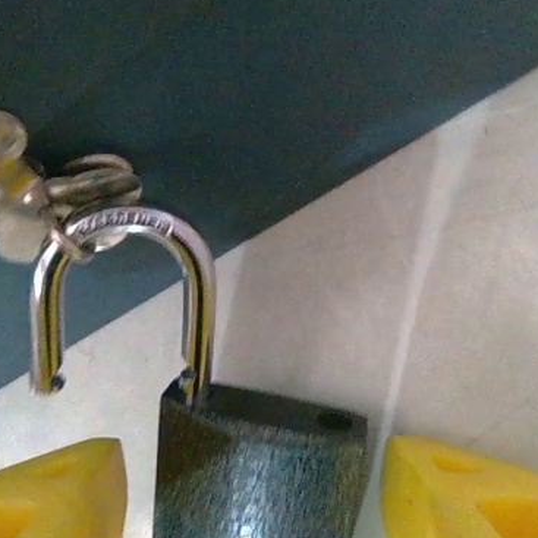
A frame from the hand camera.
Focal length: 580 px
By how much, and which way, is the padlock at (x=261, y=474) off to the side of the gripper?
right: 1 mm
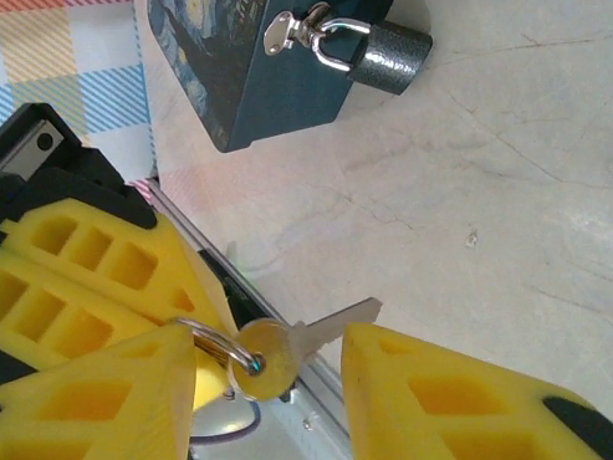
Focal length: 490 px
By how much, and which way, is the small dark padlock at (x=391, y=56) off to the side of the gripper?
A) left: 56 mm
B) right: 56 mm
B
